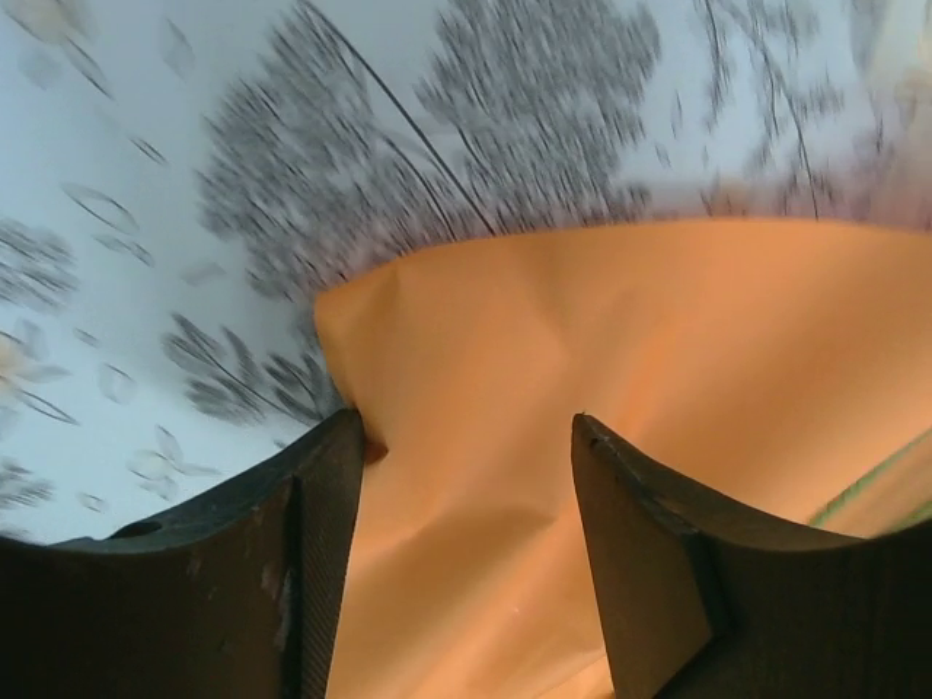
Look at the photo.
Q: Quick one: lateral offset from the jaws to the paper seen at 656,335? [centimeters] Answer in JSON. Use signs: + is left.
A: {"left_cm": -6.1}
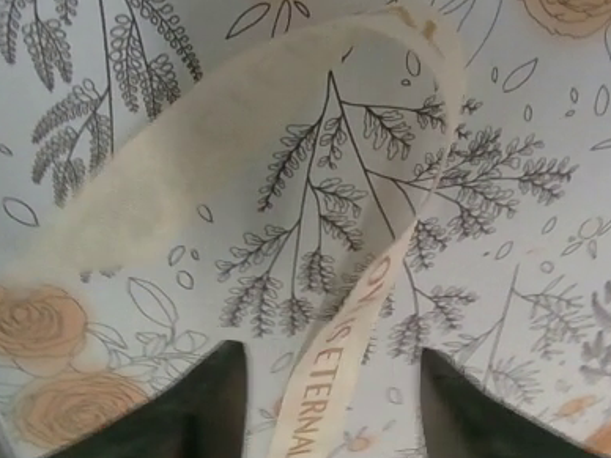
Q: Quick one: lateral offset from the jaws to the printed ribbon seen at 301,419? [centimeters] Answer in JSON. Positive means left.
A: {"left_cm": 1.0}
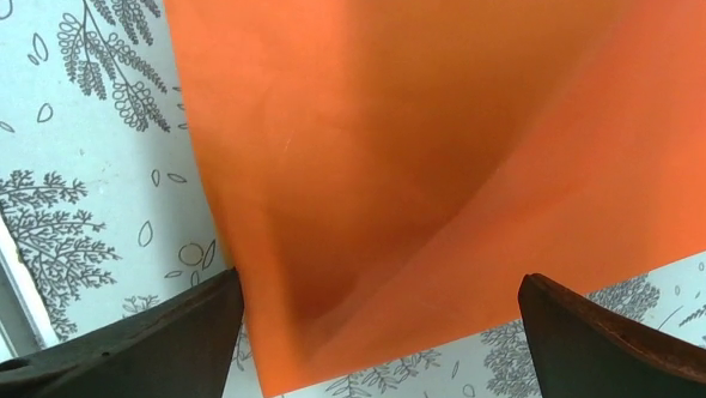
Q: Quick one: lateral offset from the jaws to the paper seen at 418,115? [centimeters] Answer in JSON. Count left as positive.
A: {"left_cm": -1.2}
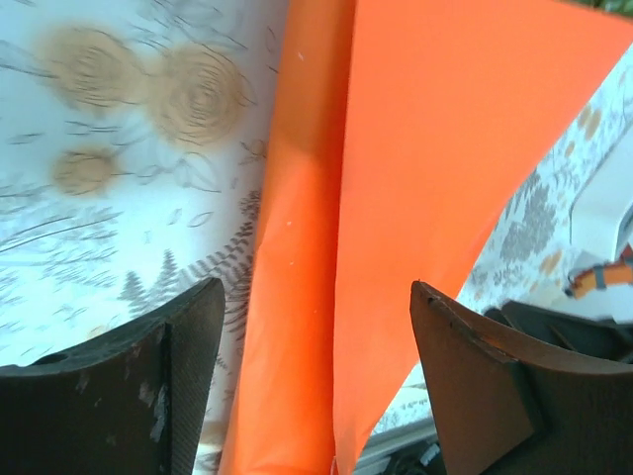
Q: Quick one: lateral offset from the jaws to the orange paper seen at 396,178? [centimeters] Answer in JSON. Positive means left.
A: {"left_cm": -4.5}
